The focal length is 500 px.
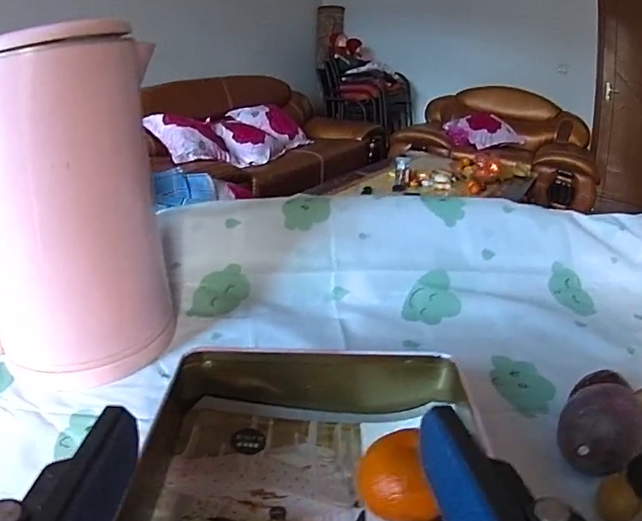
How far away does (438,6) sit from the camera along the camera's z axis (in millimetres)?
3937

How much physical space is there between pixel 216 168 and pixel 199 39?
1.489 meters

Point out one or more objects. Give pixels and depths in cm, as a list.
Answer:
- pink kettle [57,210]: 25.7 cm
- tin [314,373]: 26.3 cm

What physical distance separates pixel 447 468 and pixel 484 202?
0.408 m

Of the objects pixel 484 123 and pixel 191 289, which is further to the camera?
pixel 484 123

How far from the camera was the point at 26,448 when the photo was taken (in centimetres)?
22.9

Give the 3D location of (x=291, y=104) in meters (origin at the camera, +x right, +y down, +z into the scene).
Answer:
(-0.210, -1.206, 3.677)

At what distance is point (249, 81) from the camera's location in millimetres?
3365

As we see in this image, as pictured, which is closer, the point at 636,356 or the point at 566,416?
the point at 566,416

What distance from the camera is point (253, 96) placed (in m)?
3.305

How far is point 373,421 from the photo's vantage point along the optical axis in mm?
269

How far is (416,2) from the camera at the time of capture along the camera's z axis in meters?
4.007

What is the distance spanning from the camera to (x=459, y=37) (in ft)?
12.969

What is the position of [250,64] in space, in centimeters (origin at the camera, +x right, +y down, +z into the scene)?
(-52.9, -155.8, 366.0)

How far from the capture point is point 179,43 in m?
2.986

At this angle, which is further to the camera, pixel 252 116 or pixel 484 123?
pixel 484 123

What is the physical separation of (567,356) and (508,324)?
5.7 centimetres

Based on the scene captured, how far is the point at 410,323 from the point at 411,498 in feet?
0.666
